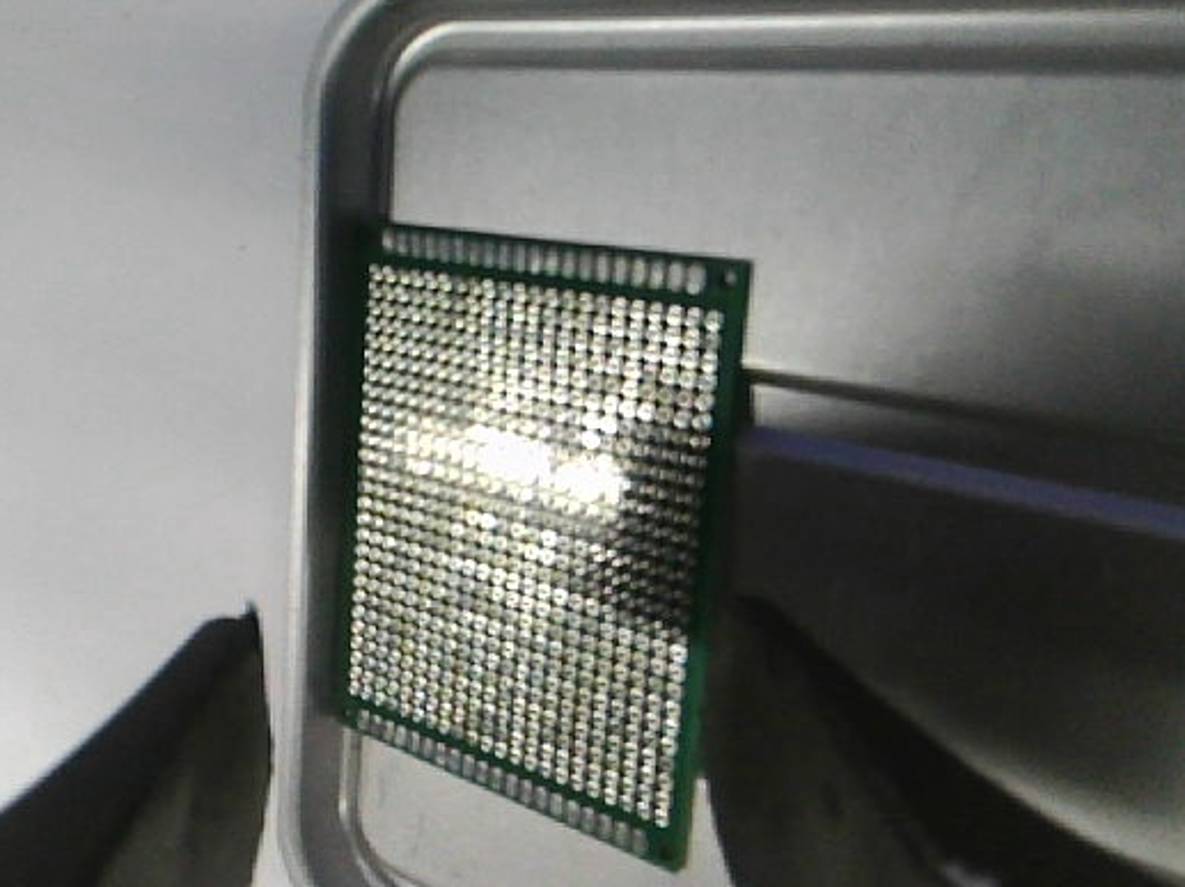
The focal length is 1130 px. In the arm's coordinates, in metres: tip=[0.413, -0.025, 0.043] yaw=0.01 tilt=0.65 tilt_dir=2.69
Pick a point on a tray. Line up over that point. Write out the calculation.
Tray: at (338, 230)
Where the gripper would land: (644, 609)
Gap right in the image ≈ -0.046 m
Gap up in the image ≈ 0.050 m
Image right, in the arm's axes = (cos(yaw), sin(yaw)) = (cos(0.01), sin(0.01)) = (1.000, 0.010)
Image up, in the arm's axes = (-sin(yaw), cos(yaw)) = (-0.010, 1.000)
Move = gap right × image right + gap up × image up = -0.046 × (1.000, 0.010) + 0.050 × (-0.010, 1.000) = (-0.046, 0.050) m
Goal = tip + move = (0.413, -0.025) + (-0.046, 0.050) = (0.367, 0.025) m
Length of the move = √((-0.046)² + 0.050²) = 0.068 m
Lined up already (within 0.02 m)? 0.068 ≥ 0.02, so no
